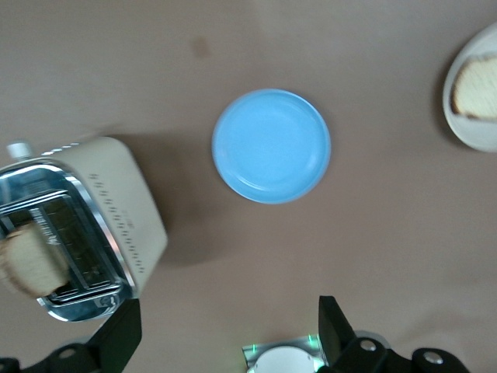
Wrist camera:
What's the distance to the slice @ x=475, y=85 from the camera position?
0.485 meters

What distance is the blue plate from the camera at?
0.532 meters

the blue plate how wide
0.205 meters

